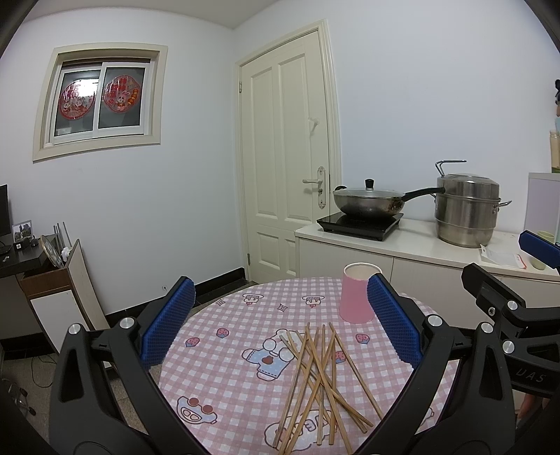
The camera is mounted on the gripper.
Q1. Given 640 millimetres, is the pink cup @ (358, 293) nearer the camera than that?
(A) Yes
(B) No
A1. (A) Yes

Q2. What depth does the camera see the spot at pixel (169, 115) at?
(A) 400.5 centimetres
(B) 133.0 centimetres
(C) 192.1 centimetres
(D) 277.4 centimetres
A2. (B) 133.0 centimetres

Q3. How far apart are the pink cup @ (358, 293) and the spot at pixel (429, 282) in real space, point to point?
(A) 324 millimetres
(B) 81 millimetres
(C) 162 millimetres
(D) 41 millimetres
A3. (A) 324 millimetres

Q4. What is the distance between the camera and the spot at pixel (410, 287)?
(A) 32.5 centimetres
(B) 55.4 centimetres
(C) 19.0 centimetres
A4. (B) 55.4 centimetres

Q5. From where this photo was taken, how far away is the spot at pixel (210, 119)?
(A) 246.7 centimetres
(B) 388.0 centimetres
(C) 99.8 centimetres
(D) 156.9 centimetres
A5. (D) 156.9 centimetres

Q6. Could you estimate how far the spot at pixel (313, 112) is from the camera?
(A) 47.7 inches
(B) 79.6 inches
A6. (A) 47.7 inches

